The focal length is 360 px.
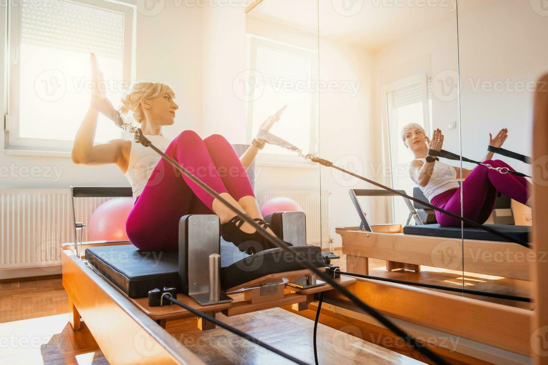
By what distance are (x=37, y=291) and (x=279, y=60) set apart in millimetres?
2669

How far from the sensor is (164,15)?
11.5 ft

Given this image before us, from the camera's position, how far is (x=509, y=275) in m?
1.44

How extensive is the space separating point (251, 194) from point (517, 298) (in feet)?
2.65

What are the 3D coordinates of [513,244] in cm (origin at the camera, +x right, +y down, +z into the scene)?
(92, 24, 139)

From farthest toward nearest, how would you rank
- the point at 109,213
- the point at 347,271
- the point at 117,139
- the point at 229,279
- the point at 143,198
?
the point at 109,213, the point at 347,271, the point at 117,139, the point at 143,198, the point at 229,279

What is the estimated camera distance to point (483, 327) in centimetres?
88

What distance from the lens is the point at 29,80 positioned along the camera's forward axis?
117 inches

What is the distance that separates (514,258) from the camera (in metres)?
1.41

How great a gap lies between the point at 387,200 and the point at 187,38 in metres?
2.74

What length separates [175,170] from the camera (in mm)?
1240

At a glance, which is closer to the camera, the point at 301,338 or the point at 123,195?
the point at 301,338

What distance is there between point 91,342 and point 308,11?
2686mm

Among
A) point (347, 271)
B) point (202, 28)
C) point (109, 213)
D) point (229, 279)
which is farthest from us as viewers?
point (202, 28)

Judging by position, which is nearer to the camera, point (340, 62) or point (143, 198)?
point (143, 198)

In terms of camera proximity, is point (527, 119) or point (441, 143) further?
point (441, 143)

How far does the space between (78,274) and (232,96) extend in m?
2.56

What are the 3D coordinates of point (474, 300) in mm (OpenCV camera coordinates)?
(497, 291, 898)

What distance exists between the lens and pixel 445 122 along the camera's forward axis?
167cm

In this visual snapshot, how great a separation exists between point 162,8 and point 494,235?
3.41 meters

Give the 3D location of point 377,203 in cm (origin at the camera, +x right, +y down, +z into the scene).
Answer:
(56, 11, 197)

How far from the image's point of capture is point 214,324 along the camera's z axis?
93 centimetres

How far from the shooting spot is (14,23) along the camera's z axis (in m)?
2.89
